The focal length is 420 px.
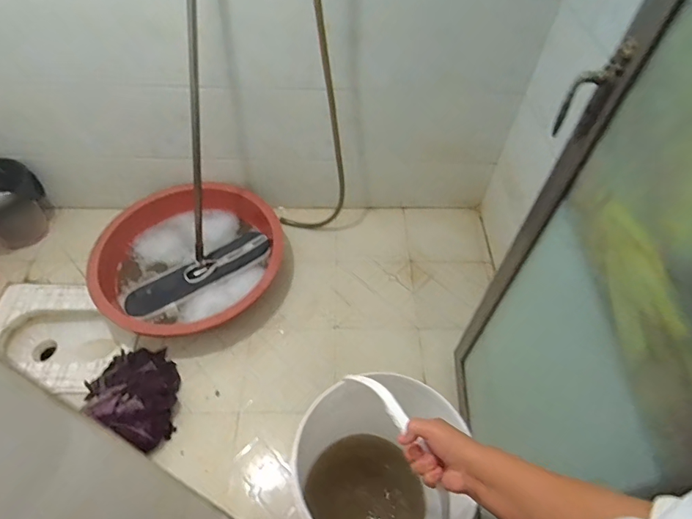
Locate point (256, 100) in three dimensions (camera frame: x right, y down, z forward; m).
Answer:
(-0.315, -0.559, 1.485)

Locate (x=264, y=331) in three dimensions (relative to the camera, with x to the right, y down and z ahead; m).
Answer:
(-0.289, 0.255, 1.498)

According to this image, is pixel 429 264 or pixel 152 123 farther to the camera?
pixel 429 264

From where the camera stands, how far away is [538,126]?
4.938 feet

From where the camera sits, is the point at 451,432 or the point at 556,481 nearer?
the point at 556,481

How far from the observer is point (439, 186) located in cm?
190.4

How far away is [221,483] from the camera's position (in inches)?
47.97

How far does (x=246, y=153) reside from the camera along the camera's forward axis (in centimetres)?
169.0

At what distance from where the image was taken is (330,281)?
1.671m

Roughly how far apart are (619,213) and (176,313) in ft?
4.536

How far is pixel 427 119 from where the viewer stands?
1.724 m

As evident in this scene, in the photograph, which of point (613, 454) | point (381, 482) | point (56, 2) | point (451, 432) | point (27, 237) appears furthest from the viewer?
point (27, 237)

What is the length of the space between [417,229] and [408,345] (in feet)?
1.780

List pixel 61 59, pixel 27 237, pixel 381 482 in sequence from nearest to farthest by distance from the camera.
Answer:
pixel 381 482, pixel 61 59, pixel 27 237

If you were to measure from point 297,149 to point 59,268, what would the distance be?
1.054 m

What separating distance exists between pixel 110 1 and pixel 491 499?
1551mm

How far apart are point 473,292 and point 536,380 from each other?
523mm

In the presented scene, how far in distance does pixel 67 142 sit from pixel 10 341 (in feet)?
2.533

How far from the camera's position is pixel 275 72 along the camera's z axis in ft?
4.524

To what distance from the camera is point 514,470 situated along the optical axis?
449 mm

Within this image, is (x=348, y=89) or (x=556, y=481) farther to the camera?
(x=348, y=89)

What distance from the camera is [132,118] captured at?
59.84 inches

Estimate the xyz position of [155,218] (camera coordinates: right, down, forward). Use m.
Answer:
(-0.743, -0.161, 1.648)
